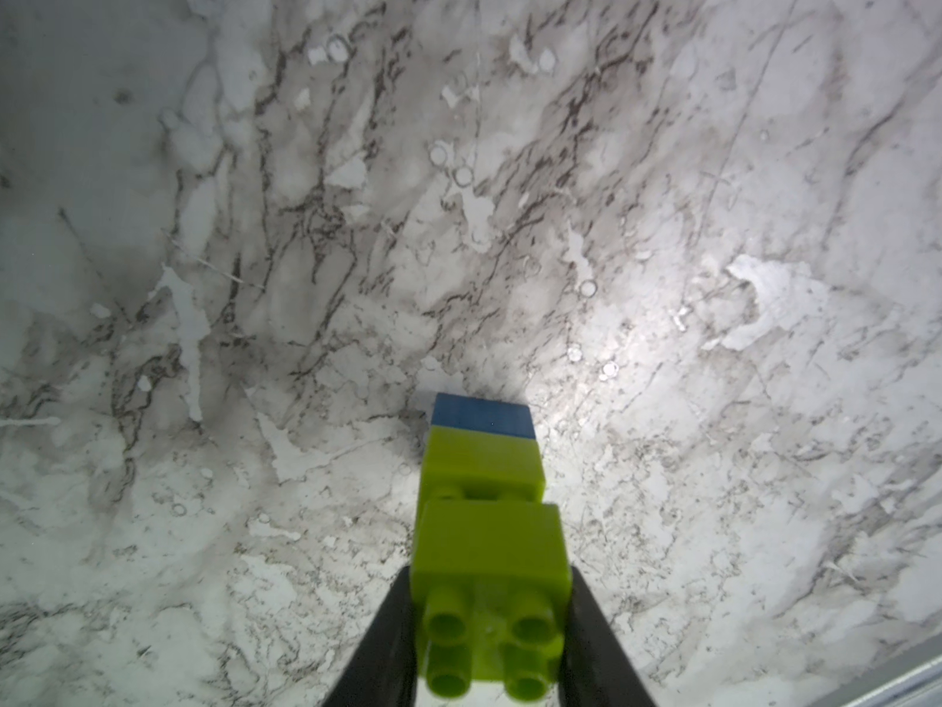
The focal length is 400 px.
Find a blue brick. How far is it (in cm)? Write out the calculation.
Position in the image: (482, 419)
Opposite edges: (432, 408), (532, 423)
Size in the image = sqrt((532 - 432)^2 + (423 - 408)^2) = 101 px
Physical size: about 3.0 cm
Distance from the camera = focal length * physical size / size in the image = 400 * 3.0 / 101 = 11.9 cm
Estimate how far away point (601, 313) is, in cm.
11.9
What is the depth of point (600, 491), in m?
0.143
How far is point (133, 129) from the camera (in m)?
0.099
